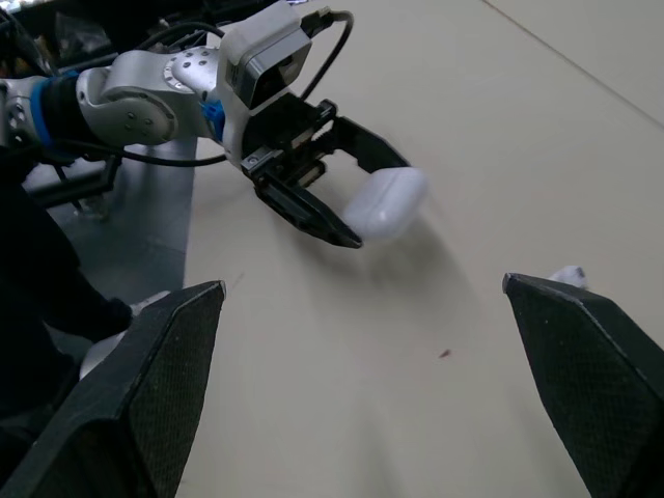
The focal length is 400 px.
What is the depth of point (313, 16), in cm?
23.6
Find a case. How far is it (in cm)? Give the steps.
Position in the image: (387, 200)
Opposite edges: (360, 237), (415, 168)
Size in the image = √((415 - 360)² + (237 - 168)²) = 88 px
Real size ≈ 5.5 cm
Distance from the camera = focal length · real size / size in the image = 400 · 5.5 / 88 = 25.0 cm
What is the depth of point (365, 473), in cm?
19.9
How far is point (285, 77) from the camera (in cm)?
24.4
